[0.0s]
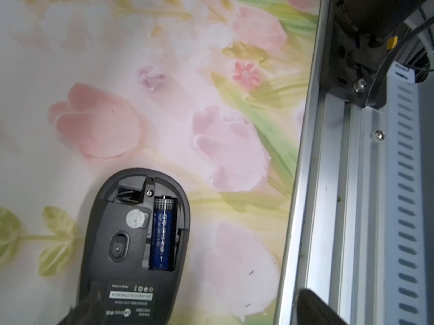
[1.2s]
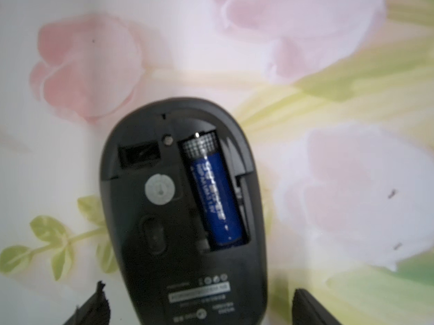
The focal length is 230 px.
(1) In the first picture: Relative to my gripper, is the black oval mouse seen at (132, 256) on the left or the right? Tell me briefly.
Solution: Left, I think.
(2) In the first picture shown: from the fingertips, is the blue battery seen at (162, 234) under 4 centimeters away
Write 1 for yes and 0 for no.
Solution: 0
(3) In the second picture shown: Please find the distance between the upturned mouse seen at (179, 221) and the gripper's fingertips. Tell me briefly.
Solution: My estimate: 3.7 centimeters.
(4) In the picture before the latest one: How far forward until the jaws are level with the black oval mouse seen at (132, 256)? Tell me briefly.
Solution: About 3.5 centimeters.
